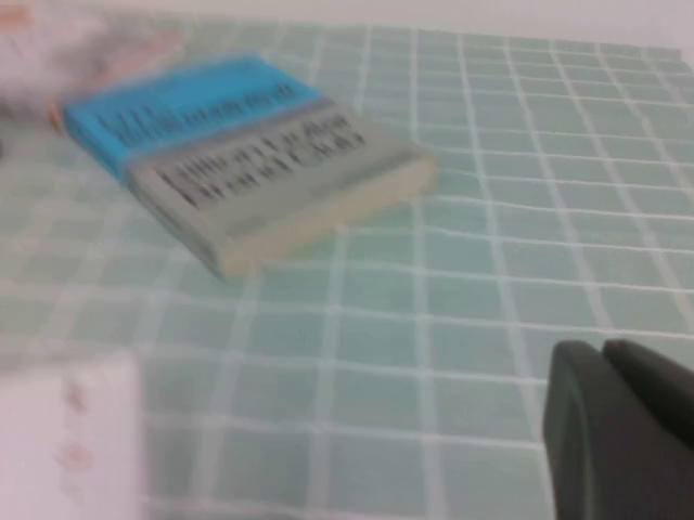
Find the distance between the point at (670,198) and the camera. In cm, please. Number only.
47.4
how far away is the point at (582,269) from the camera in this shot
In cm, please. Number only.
40.3
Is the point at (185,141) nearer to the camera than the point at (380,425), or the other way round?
point at (380,425)
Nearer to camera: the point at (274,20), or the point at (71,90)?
point at (71,90)
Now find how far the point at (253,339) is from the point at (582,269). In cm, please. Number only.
20.6
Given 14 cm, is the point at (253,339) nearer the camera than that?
no
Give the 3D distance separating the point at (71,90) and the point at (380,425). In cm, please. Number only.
42.9
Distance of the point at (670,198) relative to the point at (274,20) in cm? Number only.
50.8
